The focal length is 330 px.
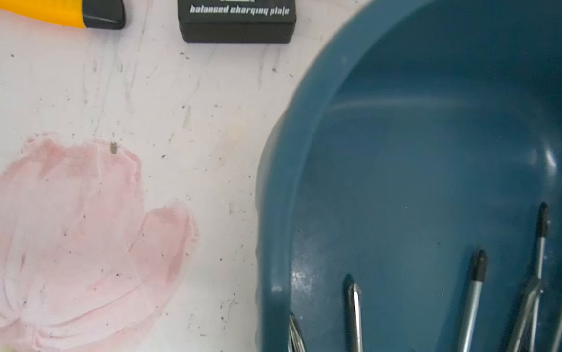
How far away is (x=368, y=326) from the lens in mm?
145

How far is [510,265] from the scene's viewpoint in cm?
15.8

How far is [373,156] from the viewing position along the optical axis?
0.477 ft

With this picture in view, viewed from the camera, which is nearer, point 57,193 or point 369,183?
point 369,183

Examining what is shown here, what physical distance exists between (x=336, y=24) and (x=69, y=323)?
22.4 centimetres

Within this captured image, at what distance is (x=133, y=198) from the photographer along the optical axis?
179 mm

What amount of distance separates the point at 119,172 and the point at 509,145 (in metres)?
0.20

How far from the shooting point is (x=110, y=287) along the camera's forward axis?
16.7 centimetres

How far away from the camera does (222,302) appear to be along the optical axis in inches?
6.79

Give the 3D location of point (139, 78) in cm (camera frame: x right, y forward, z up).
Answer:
(-8.3, 19.5, 5.2)

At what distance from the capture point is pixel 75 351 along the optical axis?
0.516 ft

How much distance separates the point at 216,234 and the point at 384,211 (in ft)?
0.29

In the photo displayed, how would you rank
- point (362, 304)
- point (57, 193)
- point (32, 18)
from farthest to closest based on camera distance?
point (32, 18) > point (57, 193) > point (362, 304)

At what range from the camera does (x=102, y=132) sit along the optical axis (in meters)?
0.18

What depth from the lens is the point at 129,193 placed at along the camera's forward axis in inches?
7.06

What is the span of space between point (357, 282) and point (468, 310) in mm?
58

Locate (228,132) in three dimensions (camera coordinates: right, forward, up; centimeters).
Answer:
(-3.1, 19.5, 2.3)

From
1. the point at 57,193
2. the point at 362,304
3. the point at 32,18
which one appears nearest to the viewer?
the point at 362,304

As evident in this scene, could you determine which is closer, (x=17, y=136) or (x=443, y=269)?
(x=443, y=269)

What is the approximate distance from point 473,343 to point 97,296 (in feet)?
0.62

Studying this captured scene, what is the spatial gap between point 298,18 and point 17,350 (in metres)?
0.23

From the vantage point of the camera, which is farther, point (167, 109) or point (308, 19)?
point (308, 19)

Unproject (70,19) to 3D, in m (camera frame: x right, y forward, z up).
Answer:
(-0.116, 0.186, 0.079)
